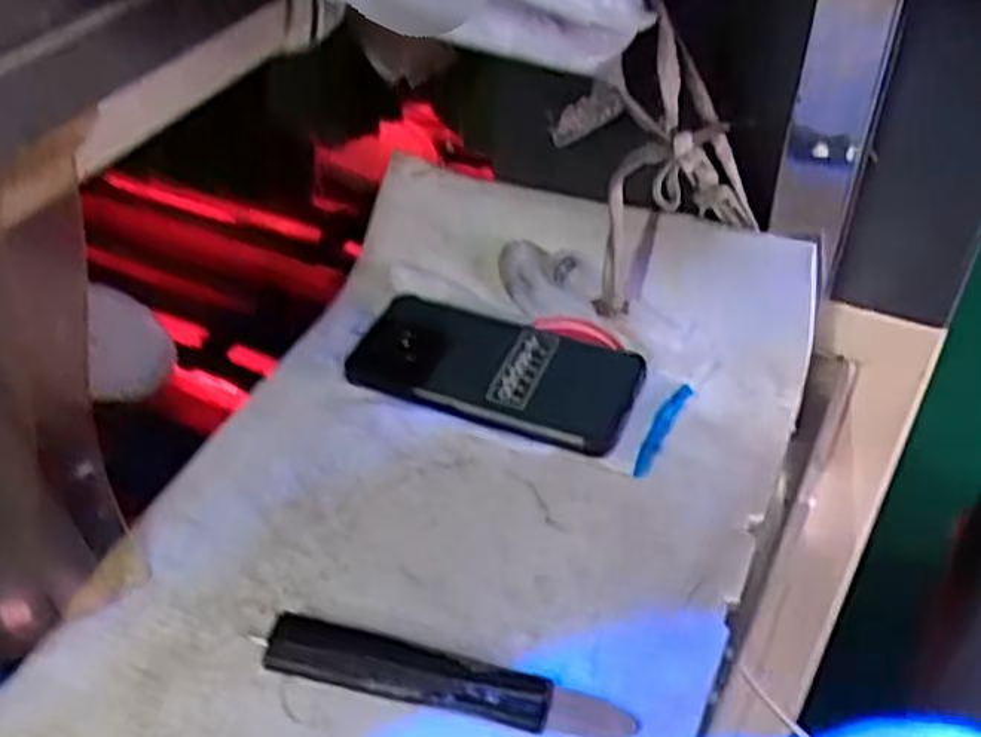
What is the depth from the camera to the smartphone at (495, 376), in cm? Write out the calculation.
Edge pixels: (363, 335), (630, 412)
Real span across the line of sight ≈ 16.1 cm
Span in pixels = √((630 − 363)² + (412 − 335)²) = 278 px
Focal length ≈ 1000 px
Depth = focal length × real span / span in pixels = 1000 × 16.1 / 278 = 57.9 cm
